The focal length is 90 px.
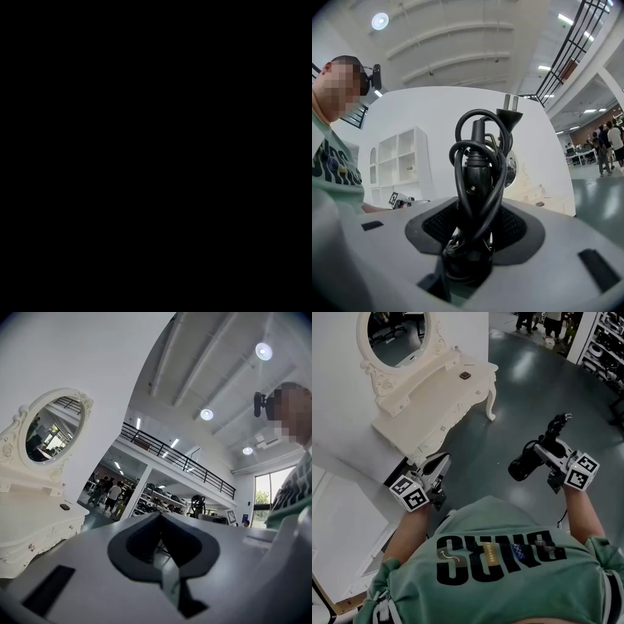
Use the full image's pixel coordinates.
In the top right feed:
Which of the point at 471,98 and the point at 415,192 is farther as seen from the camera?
the point at 471,98

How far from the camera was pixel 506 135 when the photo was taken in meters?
0.097

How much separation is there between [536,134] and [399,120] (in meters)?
2.187

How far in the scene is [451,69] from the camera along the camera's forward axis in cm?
317.9

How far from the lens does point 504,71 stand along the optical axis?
10.791ft

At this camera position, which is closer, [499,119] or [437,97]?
[499,119]

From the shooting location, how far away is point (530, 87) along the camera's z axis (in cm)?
352.1

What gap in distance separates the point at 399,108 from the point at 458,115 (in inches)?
49.79

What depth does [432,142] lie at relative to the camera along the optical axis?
1227 millimetres

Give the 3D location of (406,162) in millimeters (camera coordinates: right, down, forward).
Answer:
(-810, 95, 1092)

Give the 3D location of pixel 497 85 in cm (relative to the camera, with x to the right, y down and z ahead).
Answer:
(151.5, -371.9, 396.9)

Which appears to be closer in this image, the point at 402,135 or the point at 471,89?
the point at 402,135

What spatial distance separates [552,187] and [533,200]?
1.339 feet

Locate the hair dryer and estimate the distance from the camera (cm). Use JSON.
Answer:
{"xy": [475, 177], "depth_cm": 9.1}

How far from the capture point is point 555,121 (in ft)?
8.362

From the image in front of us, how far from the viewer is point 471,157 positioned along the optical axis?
9.5 centimetres

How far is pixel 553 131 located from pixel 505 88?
4548 mm

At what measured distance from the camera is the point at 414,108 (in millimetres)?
1391

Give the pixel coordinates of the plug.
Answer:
(511, 115)
